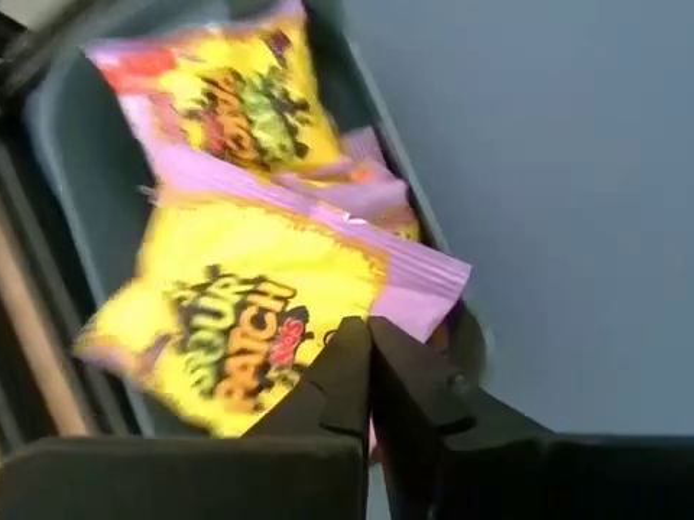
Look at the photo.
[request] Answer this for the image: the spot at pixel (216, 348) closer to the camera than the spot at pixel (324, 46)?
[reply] Yes
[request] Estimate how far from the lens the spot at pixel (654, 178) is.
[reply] 6.4 inches
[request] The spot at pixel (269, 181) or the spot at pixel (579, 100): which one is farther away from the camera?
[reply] The spot at pixel (579, 100)
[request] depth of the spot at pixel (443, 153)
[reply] 7.0 inches
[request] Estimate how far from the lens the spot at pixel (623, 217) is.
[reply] 6.4 inches
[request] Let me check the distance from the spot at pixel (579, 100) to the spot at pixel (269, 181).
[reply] 4.4 inches
